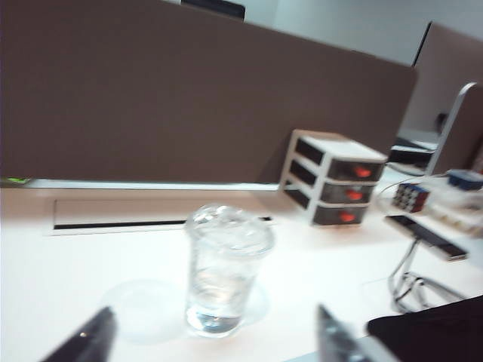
What's the camera's distance to the cup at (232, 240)? Approximately 33.6 cm
